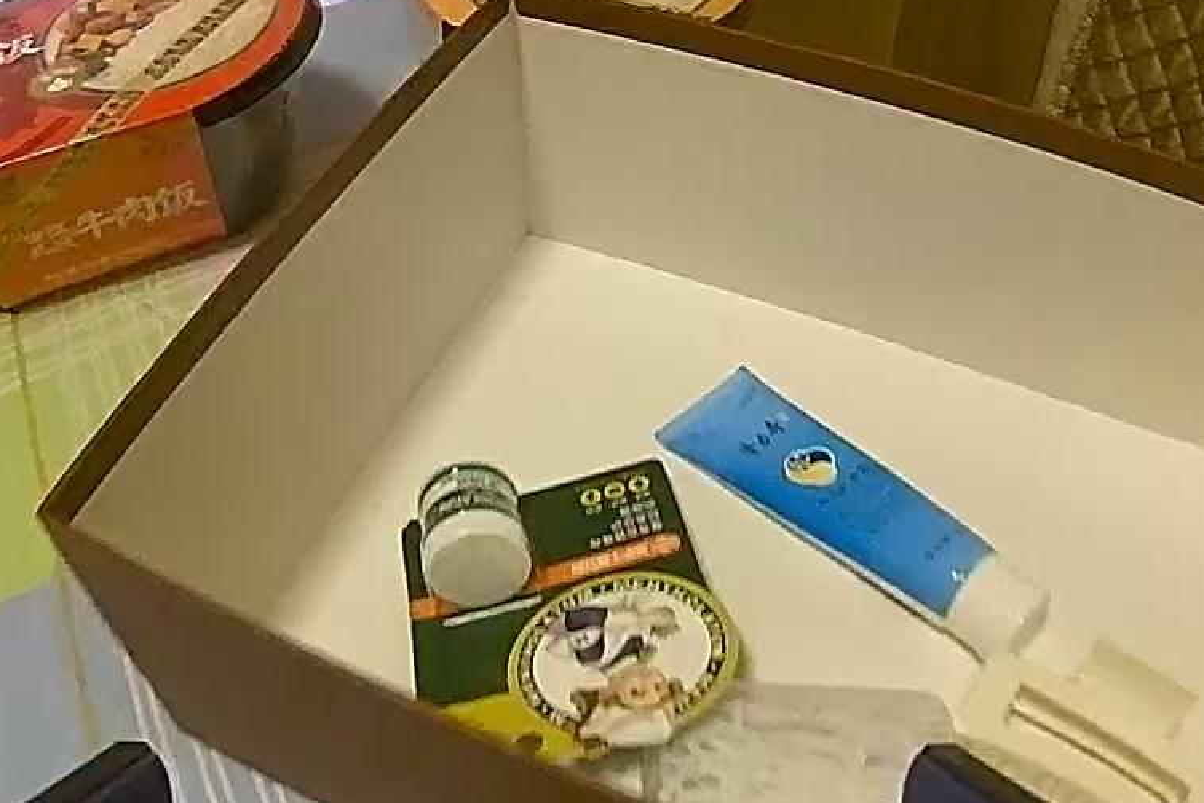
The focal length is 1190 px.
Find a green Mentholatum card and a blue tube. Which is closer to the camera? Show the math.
Green Mentholatum card: at (609, 652), depth ≈ 33.8 cm
Blue tube: at (741, 436), depth ≈ 40.4 cm
Compare the depths: 33.8 < 40.4
Closer to the camera: green Mentholatum card
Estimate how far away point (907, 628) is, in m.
0.361
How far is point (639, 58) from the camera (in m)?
0.383
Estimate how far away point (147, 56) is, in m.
0.416
